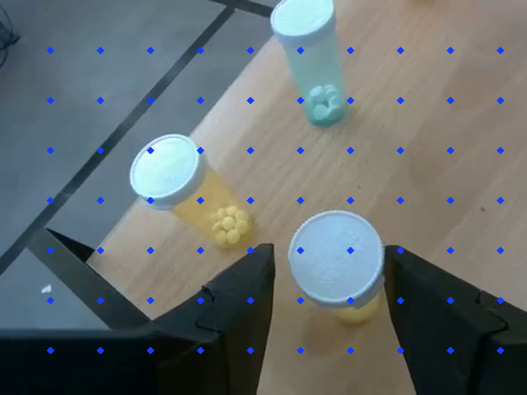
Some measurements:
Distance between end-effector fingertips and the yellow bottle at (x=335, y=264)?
14 millimetres
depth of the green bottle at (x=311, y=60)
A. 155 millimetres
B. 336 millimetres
A.
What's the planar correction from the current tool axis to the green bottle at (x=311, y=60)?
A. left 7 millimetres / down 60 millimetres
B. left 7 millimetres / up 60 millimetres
B.
